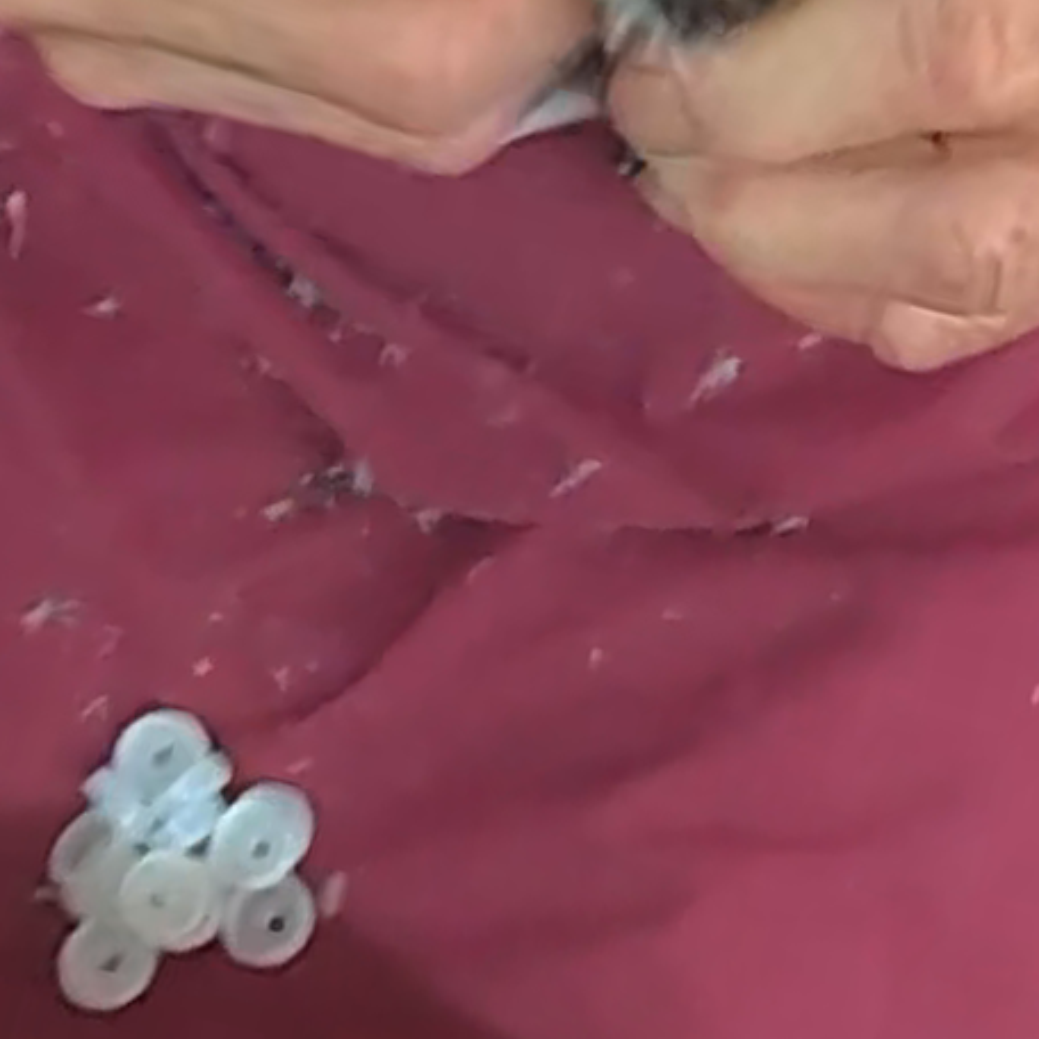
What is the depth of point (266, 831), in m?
0.331
